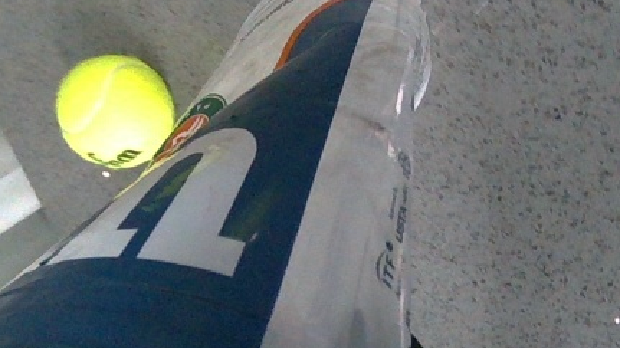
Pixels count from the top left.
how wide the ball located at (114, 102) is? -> I'd put it at 0.065 meters.
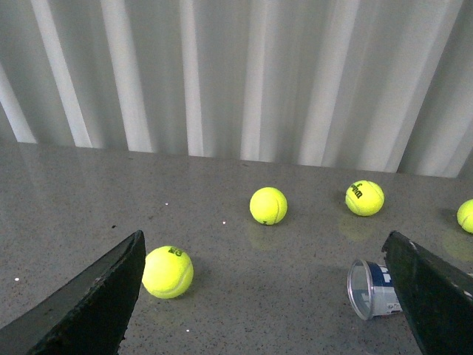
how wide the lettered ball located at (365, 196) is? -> I'd put it at 0.066 meters.
